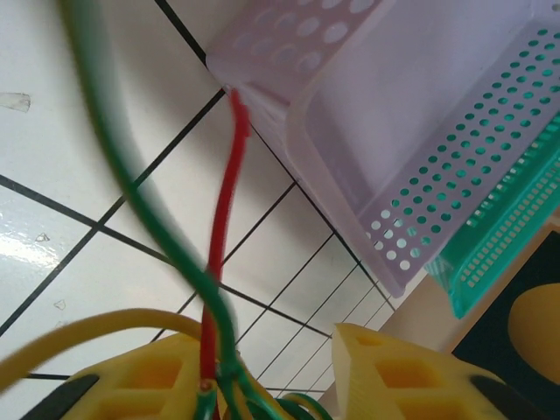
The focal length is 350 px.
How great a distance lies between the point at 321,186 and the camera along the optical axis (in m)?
0.142

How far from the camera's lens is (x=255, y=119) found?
0.590 ft

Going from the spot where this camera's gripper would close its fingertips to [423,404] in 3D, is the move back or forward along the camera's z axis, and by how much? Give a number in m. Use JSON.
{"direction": "back", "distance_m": 0.035}

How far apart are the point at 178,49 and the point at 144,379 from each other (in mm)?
143

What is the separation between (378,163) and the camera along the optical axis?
12.75 inches

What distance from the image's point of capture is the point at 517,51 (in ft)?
1.165

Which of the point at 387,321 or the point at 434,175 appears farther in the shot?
the point at 387,321

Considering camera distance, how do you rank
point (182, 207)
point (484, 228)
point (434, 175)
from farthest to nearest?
point (434, 175)
point (484, 228)
point (182, 207)

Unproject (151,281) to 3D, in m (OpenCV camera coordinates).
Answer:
(-0.082, 0.045, 0.224)

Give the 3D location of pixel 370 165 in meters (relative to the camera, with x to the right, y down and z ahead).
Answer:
(0.085, -0.042, 0.318)

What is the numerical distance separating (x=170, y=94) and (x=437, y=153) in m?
0.276

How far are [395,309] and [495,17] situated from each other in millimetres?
495

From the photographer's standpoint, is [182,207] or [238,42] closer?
[238,42]

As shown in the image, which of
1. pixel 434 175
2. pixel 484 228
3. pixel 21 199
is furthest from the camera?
pixel 434 175

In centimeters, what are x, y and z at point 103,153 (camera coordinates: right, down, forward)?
(-8.0, -2.7, 15.8)

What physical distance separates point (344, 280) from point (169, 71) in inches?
12.97

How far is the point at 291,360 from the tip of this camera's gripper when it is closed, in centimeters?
39.4

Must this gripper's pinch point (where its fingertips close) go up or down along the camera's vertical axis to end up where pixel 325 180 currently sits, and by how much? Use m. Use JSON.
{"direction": "up", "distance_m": 0.047}

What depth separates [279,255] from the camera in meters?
0.303

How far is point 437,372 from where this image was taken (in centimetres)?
6.5

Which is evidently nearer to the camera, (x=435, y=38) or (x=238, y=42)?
(x=238, y=42)

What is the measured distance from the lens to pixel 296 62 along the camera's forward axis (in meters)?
0.122

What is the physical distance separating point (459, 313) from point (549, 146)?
0.811 feet

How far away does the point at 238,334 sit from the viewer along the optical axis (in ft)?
1.085

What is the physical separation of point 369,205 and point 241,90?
23.4 centimetres

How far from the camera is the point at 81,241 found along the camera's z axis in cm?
17.9

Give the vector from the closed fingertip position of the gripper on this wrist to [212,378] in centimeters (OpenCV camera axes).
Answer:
(-1.4, -0.3, -2.9)
